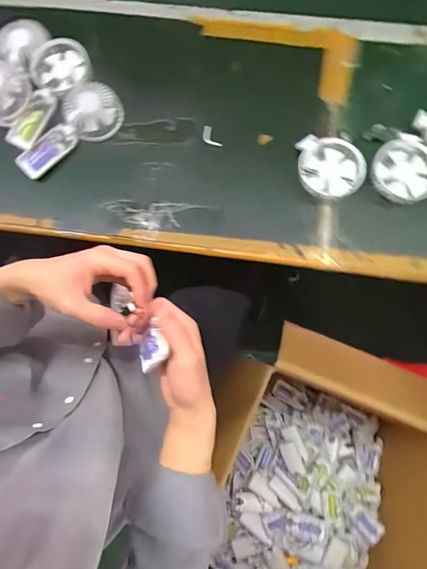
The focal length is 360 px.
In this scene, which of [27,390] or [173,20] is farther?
[173,20]

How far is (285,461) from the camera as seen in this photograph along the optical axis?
2.902 feet

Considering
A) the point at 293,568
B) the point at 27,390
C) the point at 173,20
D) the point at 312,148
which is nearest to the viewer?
the point at 27,390

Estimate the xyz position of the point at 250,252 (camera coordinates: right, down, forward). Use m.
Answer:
(0.055, -0.048, 0.536)

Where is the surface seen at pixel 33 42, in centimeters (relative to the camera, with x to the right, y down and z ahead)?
(-28.0, -37.7, 55.7)

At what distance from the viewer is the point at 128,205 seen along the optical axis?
556mm

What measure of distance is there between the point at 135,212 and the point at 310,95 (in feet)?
1.271

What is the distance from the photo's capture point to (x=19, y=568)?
0.758ft

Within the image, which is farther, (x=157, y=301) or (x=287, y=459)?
(x=287, y=459)

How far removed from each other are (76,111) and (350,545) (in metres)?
1.062

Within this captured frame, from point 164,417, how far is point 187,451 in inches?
4.51

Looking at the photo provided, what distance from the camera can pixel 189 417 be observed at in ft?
1.229

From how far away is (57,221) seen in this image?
0.548 meters

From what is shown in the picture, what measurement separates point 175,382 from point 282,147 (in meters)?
0.416

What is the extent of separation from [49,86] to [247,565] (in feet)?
3.577

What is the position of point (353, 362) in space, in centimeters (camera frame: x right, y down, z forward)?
(32.0, 17.9, 82.1)

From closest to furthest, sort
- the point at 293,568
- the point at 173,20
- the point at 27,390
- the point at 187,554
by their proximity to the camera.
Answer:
1. the point at 187,554
2. the point at 27,390
3. the point at 173,20
4. the point at 293,568

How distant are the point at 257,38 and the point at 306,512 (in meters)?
0.986

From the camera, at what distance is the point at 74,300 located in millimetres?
366

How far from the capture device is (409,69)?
1.870 ft

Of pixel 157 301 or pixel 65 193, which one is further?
pixel 65 193

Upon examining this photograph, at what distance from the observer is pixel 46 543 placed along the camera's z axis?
0.830 feet

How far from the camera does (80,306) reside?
363mm
